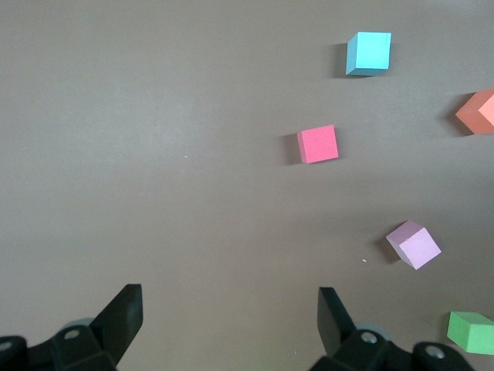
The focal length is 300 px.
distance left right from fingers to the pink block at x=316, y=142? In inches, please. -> 5.2 inches right
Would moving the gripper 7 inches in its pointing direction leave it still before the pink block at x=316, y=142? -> Yes
